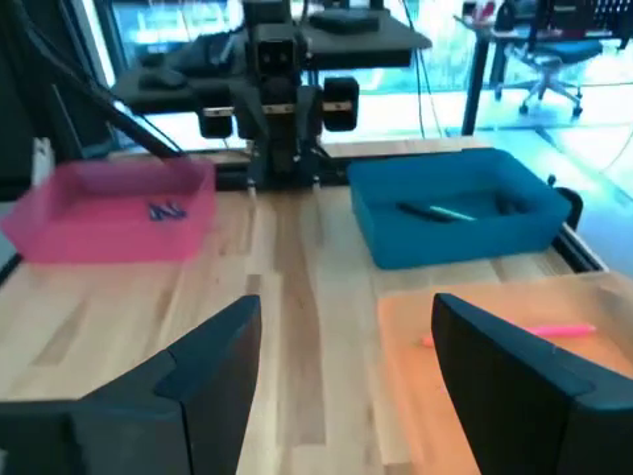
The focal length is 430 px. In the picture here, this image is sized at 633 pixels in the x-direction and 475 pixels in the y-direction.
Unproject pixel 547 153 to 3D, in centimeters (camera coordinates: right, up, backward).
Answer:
(155.8, 56.3, -287.9)

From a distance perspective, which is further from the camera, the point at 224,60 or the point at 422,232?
the point at 224,60

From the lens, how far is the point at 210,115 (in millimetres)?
494

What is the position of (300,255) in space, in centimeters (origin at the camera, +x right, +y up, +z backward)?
(-2.2, -2.4, -57.9)

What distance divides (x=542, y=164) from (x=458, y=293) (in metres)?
2.719

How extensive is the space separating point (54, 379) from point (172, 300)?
5.63 inches

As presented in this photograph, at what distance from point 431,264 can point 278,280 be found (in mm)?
197

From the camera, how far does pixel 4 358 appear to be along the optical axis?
44.2cm

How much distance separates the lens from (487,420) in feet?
0.262

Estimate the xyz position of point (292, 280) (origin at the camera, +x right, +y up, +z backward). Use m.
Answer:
(-0.030, -0.054, -0.535)

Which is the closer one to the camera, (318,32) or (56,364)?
(56,364)

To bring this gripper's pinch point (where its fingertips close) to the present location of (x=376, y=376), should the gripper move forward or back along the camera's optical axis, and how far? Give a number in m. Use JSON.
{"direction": "forward", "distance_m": 0.307}

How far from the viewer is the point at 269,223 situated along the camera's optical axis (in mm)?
642

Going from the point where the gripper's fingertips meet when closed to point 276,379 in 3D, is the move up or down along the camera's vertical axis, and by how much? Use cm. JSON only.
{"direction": "down", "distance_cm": 11.9}

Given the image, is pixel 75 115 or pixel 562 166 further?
pixel 562 166

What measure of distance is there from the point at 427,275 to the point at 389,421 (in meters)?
0.214

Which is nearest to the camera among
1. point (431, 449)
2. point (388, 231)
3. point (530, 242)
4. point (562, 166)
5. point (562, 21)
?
point (431, 449)

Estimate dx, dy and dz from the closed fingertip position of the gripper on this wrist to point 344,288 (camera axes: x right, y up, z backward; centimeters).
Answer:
(2.5, -4.3, -41.3)

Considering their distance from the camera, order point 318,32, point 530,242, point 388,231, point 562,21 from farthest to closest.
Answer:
point 562,21 → point 318,32 → point 530,242 → point 388,231

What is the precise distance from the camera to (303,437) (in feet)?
1.198

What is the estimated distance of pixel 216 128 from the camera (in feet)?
1.644

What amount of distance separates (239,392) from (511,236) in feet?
1.722

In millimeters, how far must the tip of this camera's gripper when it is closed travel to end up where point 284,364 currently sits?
342

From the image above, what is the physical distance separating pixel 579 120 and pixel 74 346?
3881 millimetres

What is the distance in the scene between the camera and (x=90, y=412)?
38mm

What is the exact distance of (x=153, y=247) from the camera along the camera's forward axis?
55.9cm

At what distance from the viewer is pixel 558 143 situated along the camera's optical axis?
9.909 feet
